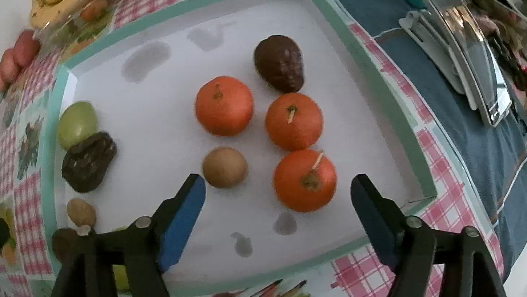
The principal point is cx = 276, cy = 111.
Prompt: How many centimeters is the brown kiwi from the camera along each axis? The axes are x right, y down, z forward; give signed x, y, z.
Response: (-3.0, 2.9, 12.6)

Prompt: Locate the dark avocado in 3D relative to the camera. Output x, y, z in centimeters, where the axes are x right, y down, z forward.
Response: (0.3, -3.7, 15.2)

